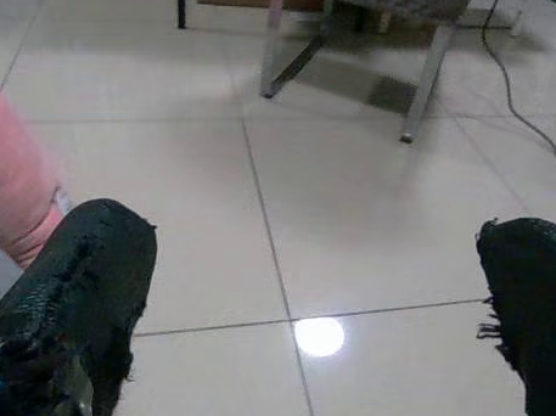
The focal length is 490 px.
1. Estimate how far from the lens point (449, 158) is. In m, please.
1.100 metres
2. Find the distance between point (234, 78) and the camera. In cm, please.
126.3 centimetres
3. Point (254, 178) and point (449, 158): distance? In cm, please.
44.7 centimetres
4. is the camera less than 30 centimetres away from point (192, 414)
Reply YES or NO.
NO
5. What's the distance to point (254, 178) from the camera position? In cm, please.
98.6 centimetres
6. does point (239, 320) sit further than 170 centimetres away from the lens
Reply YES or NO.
NO
